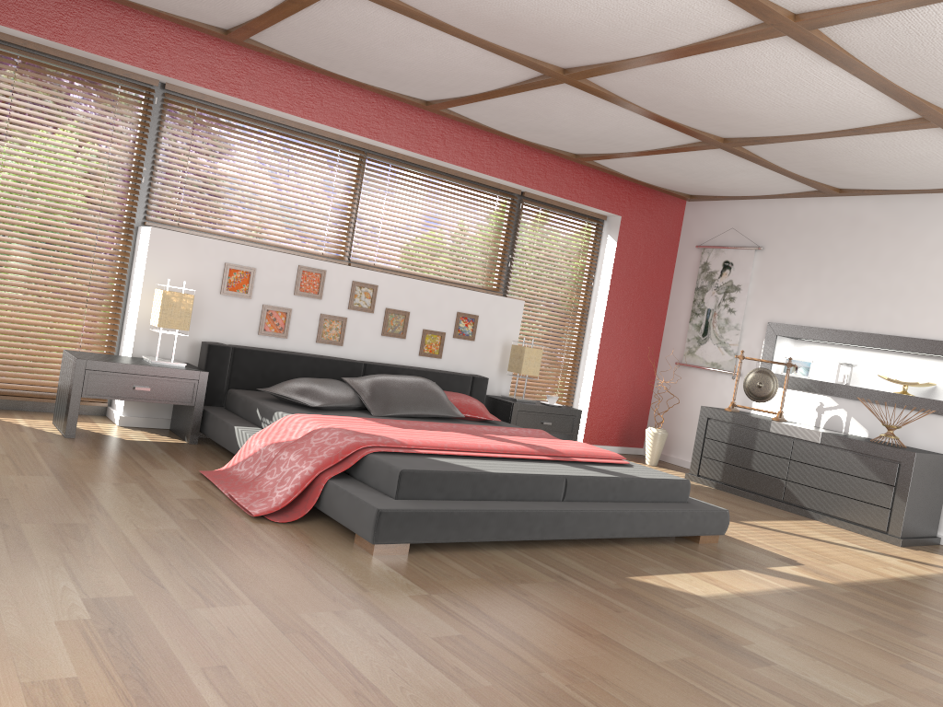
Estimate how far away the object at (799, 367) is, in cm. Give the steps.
Opposite edges: (791, 360), (811, 363)
True size ≈ 16.4 cm
Apparent size = √((811 - 791)² + (363 - 360)²) = 20 px
Focal length ≈ 820 px
Distance from the camera = focal length · true size / apparent size = 820 · 16.4 / 20 = 672.4 cm
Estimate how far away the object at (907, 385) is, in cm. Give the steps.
Opposite edges: (878, 376), (936, 385)
True size ≈ 42.6 cm
Apparent size = √((936 - 878)² + (385 - 376)²) = 59 px
Distance from the camera = focal length · true size / apparent size = 820 · 42.6 / 59 = 592.1 cm
